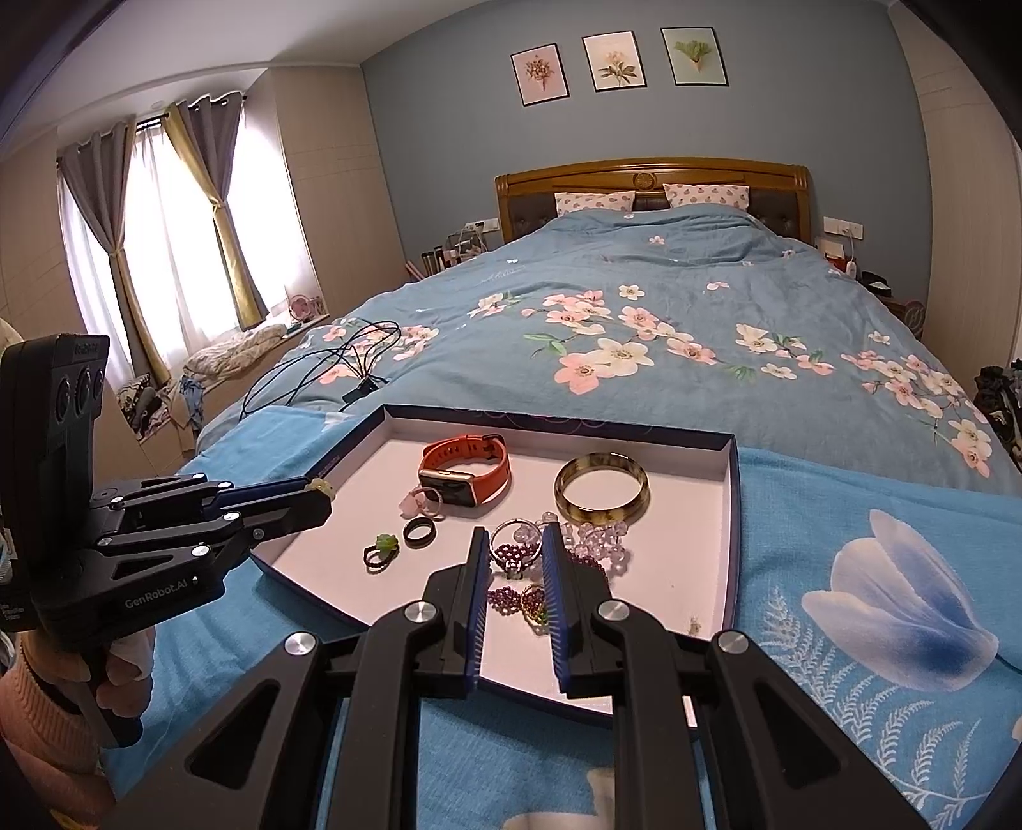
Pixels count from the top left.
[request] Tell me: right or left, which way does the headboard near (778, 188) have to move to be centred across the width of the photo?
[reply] left
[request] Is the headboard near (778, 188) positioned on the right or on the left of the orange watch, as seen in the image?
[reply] right
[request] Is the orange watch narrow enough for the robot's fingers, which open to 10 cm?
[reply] yes
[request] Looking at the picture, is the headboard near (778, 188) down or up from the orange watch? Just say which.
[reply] up
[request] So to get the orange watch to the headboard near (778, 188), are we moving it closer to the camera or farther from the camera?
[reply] farther
